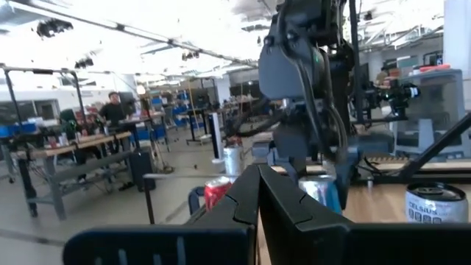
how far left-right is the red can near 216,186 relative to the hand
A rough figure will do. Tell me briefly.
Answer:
Best guess: 54mm left.
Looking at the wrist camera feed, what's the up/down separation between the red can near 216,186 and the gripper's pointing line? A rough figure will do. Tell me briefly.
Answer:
218mm down in the wrist view.
